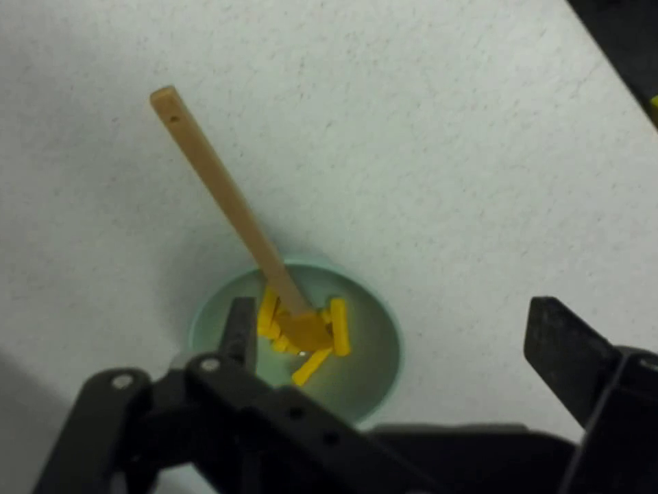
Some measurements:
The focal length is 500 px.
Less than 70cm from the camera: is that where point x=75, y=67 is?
yes
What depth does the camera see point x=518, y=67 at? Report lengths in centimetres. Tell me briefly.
Along the camera's viewing axis, point x=518, y=67 is 38.0cm out.
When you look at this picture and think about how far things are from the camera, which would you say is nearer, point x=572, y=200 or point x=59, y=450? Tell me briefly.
In the comparison between point x=572, y=200 and point x=59, y=450, the closer to the camera is point x=59, y=450.
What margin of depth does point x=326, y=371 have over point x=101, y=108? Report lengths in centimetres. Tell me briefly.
The additional distance from the camera to point x=326, y=371, beyond point x=101, y=108, is 8.5cm.
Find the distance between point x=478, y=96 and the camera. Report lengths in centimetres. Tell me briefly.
From where the picture was taken, point x=478, y=96 is about 38.8cm away.
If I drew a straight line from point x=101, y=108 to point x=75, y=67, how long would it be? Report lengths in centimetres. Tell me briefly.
From point x=101, y=108 to point x=75, y=67 it is 3.5cm.
